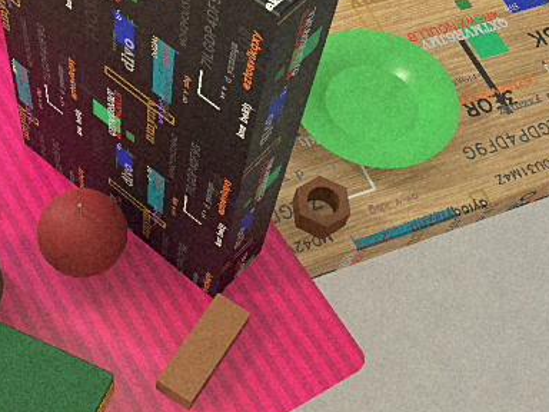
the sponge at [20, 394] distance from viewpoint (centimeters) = 51
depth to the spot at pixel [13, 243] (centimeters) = 60
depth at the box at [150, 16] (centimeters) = 41
